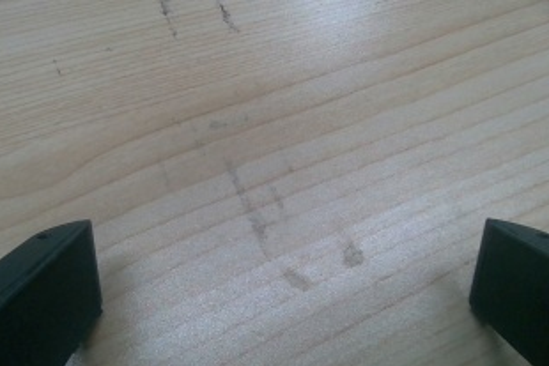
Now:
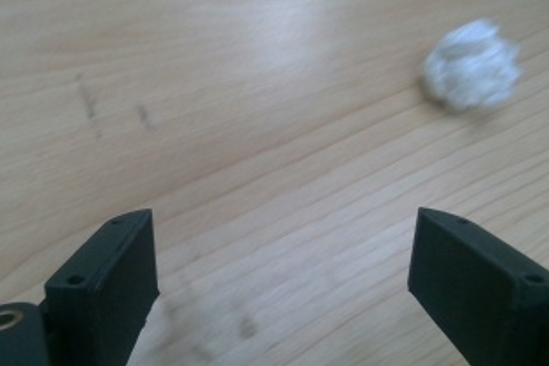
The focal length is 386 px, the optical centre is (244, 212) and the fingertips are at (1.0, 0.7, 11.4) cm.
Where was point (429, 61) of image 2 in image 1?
out of view
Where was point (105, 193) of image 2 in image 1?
[181, 94]
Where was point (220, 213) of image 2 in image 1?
[317, 123]
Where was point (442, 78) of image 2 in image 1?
out of view
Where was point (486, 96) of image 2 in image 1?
out of view
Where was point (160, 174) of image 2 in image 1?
[245, 77]
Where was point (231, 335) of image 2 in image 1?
[332, 260]
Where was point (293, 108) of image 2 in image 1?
[402, 16]
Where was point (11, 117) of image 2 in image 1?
[76, 10]
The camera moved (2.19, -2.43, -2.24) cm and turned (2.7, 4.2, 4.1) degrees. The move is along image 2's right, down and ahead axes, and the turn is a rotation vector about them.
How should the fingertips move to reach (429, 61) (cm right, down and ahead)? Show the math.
Same point in image 1: out of view, so can't triangulate
Estimated depth ≈ 17.4 cm
Right of the camera = (x − centre x) × depth ÷ focal length = (429 − 244) × 17.4 ÷ 386 = 8.3 cm
Down from the camera = (y − centre y) × depth ÷ focal length = (61 − 212) × 17.4 ÷ 386 = -6.8 cm
From the fingertips = (right, down, depth) − fingertips = (8.3, -6.8, 17.4) − (1.0, 0.7, 11.4) = (7.3, -7.5, 6.0) cm
Would the fingertips close on that exact spot? no
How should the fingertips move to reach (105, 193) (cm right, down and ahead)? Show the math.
Same point in image 1: (181, 94)
Lens distortion: small
Without the rotation = (181, 94) rotated by (-2.7, -4.2, -4.1) degrees = (145, 118)
Parallax in y = 118 − 193 = -75 px
Pixels from centre = 118 − 212 = -94 px
Depth = (focal length × move down − pixels from centre × move ahead) ÷ parallax = (386 × (-2.43) − (-94) × (-2.24)) ÷ (-75) = (-937.98 − 210.56) ÷ (-75) = -1148.54 ÷ (-75) = 15.3 cm
Right of the camera = (x − centre x) × depth ÷ focal length = (105 − 244) × 15.3 ÷ 386 = -5.5 cm
Down from the camera = (y − centre y) × depth ÷ focal length = (193 − 212) × 15.3 ÷ 386 = -0.8 cm
From the fingertips = (right, down, depth) − fingertips = (-5.5, -0.8, 15.3) − (1.0, 0.7, 11.4) = (-6.5, -1.5, 3.9) cm
Would the fingertips close on that exact spot? no
